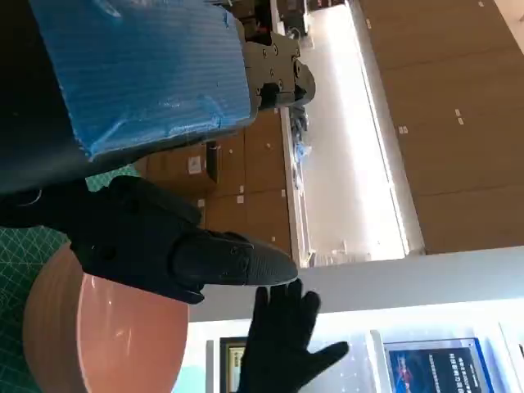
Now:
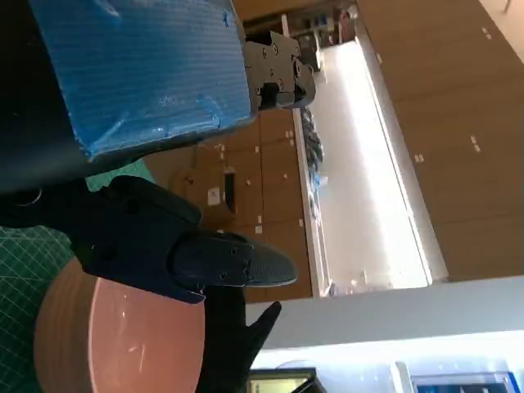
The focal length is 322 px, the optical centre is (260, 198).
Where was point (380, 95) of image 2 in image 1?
[367, 62]
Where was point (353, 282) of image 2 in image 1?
[333, 251]
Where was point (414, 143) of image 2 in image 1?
[399, 114]
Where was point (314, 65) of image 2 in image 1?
[301, 28]
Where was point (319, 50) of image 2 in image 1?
[307, 13]
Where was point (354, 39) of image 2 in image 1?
[344, 2]
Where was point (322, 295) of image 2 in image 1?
[302, 265]
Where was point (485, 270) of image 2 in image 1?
[460, 241]
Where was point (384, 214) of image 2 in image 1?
[366, 186]
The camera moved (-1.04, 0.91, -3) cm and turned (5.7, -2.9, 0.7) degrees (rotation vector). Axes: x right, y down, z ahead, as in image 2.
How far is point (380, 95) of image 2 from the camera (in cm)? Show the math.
In image 1: (367, 62)
Lens distortion: small
Corrected for the turn = (367, 62) rotated by (-5.7, 2.9, -0.7) degrees = (380, 95)
Disparity in x = 380 − 380 = 0 px, too small to triangulate
Depth ≈ 236.9 cm
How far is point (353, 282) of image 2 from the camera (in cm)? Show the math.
In image 1: (333, 251)
Lens distortion: small
Corrected for the turn = (333, 251) rotated by (-5.7, 2.9, -0.7) degrees = (353, 284)
Disparity in y = 284 − 282 = 2 px, too small to triangulate
Depth ≈ 191.6 cm
